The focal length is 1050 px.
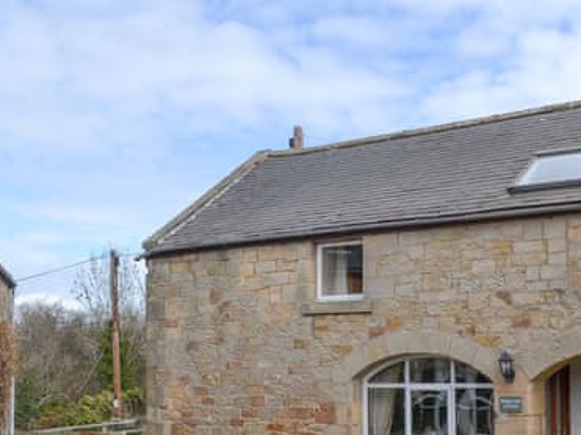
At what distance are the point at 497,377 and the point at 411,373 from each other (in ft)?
5.09

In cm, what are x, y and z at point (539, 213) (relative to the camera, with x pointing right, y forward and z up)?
(292, 1225, 5)

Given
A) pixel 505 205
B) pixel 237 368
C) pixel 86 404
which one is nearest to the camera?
pixel 505 205

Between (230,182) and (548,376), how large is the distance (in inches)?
278

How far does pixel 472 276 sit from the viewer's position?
1288 centimetres

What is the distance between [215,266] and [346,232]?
8.01ft

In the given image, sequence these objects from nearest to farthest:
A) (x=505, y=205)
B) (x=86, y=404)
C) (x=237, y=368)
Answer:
(x=505, y=205) < (x=237, y=368) < (x=86, y=404)

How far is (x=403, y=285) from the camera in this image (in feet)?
44.4

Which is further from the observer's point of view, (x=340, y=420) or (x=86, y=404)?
(x=86, y=404)

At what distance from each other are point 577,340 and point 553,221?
1.41 metres

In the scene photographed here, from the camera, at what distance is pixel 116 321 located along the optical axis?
101ft

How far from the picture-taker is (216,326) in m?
15.4

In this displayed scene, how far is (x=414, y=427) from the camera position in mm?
13816

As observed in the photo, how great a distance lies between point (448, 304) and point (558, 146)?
107 inches

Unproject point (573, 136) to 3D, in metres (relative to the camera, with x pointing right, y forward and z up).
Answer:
(3.80, 14.02, 1.08)

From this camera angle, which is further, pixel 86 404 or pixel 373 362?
pixel 86 404

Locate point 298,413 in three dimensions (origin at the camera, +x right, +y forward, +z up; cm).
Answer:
(11, 1439, -270)

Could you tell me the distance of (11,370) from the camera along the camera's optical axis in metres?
18.0

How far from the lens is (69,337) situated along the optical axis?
4408 cm

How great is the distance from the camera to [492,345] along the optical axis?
12.7m

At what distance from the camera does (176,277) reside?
52.4 feet

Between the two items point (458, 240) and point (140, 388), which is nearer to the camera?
point (458, 240)

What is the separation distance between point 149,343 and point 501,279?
6002 millimetres
